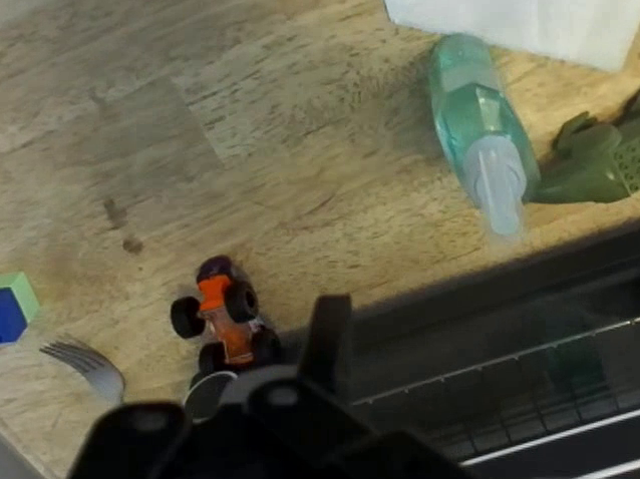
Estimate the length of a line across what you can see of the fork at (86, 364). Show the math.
Actual span ~ 6.5 cm
Opposite edges: (54, 340), (123, 392)
Span in pixels = sqrt((123 - 54)**2 + (392 - 340)**2) = 86 px
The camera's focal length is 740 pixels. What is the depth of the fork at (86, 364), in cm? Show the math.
Depth = focal length * actual span / span in pixels = 740 * 6.5 / 86 = 55.9 cm
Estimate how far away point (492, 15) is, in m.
0.43
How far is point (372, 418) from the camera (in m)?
0.45
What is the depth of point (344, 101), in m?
0.46
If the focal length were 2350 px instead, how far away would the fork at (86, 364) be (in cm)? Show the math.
Depth = focal length * actual span / span in pixels = 2350 * 6.5 / 86 = 177.6 cm
